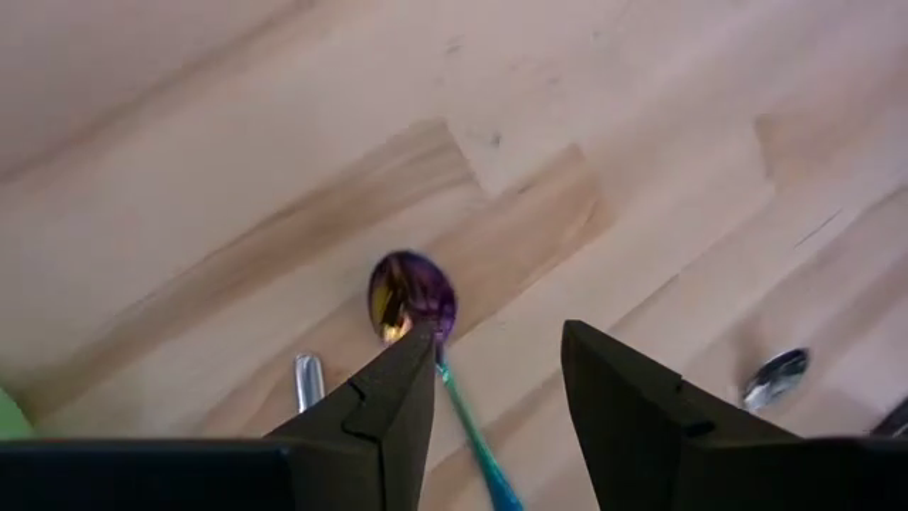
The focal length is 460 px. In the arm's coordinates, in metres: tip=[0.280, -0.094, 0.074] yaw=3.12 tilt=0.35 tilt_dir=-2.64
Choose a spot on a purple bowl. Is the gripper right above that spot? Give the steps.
Purple bowl: at (412, 295)
Going straight down, the gripper lands at: (429, 279)
Error right in the image ≈ -0.007 m
Error up in the image ≈ -0.005 m
Image right, in the arm's axes = (cos(yaw), sin(yaw)) = (cos(3.12), sin(3.12)) = (-1.000, 0.022)
Image up, in the arm's axes = (-sin(yaw), cos(yaw)) = (-0.022, -1.000)
Move = error right × image right + error up × image up = -0.007 × (-1.000, 0.022) + (-0.005) × (-0.022, -1.000) = (0.007, 0.005) m
Target = tip + move = (0.280, -0.094) + (0.007, 0.005) = (0.287, -0.089) m
Distance to move = √(0.007² + 0.005²) = 0.009 m
Lined up (within 0.02 m)? 0.009 < 0.02, so yes
